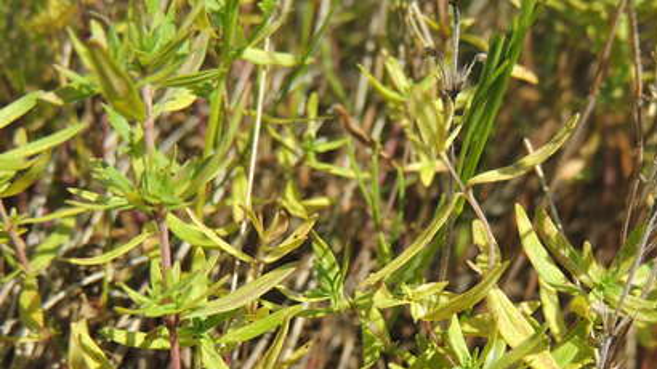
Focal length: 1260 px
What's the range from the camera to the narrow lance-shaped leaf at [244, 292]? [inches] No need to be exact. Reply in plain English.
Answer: The camera sees the narrow lance-shaped leaf at [244, 292] at a depth of 10 inches.
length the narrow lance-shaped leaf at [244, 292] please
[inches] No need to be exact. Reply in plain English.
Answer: Lengthwise, the narrow lance-shaped leaf at [244, 292] comes in at around 1 inch.
